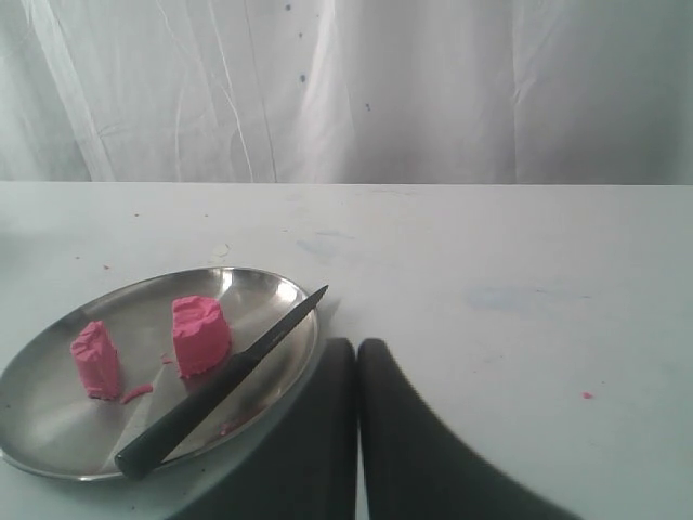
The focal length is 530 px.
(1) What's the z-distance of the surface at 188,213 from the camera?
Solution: The camera is 75cm from the surface at 188,213.
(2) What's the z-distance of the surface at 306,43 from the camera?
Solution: The camera is 83cm from the surface at 306,43.
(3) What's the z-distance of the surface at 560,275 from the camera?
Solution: The camera is 51cm from the surface at 560,275.
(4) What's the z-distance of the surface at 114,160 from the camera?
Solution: The camera is 107cm from the surface at 114,160.
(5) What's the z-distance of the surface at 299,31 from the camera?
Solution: The camera is 83cm from the surface at 299,31.
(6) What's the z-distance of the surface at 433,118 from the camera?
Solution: The camera is 81cm from the surface at 433,118.
